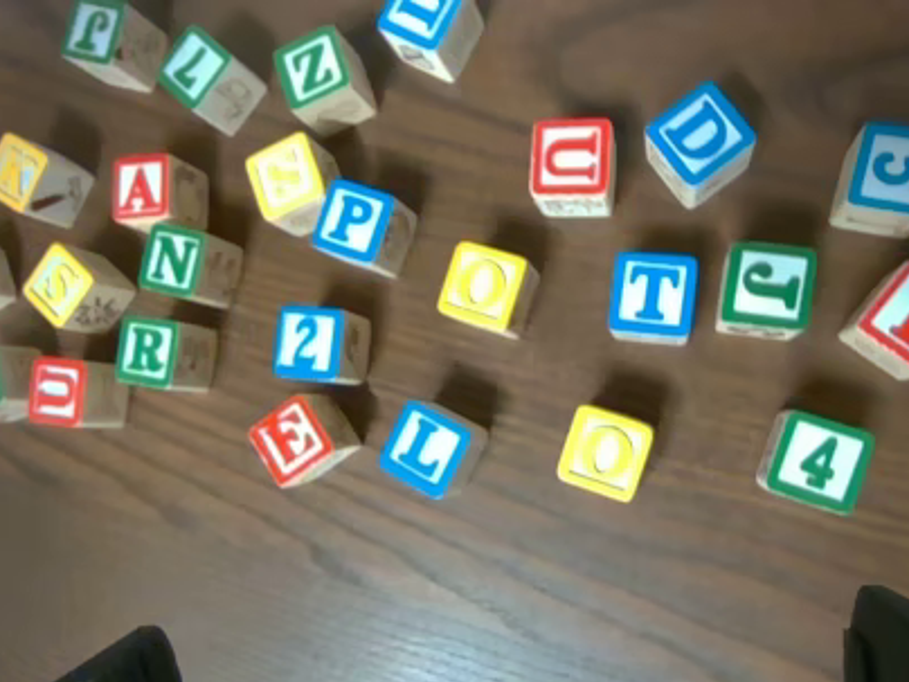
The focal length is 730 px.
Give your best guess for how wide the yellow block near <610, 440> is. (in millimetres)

Probably around 30 millimetres.

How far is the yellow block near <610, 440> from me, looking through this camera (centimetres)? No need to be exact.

Maybe 27 centimetres.

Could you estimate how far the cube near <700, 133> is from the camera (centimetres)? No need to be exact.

Approximately 27 centimetres.

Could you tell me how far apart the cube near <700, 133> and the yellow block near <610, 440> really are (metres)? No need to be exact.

That's roughly 0.12 metres.

